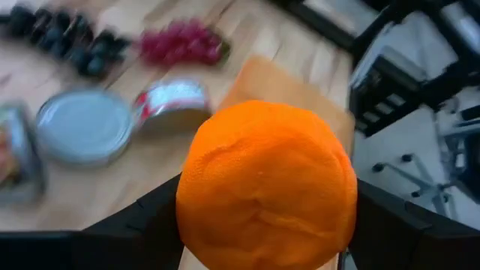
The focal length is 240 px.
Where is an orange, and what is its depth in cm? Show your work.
Pixel: (266, 188)
Edges: (178, 185), (355, 185)
Size in pixels = 355 - 178 = 177 px
True size ≈ 6.0 cm
Depth = focal length · true size / size in pixels = 240 · 6.0 / 177 = 8.1 cm
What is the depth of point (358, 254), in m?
0.084
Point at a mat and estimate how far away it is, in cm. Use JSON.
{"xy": [289, 83], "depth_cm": 36.5}
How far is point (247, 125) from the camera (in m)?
0.081
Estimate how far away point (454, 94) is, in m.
0.607
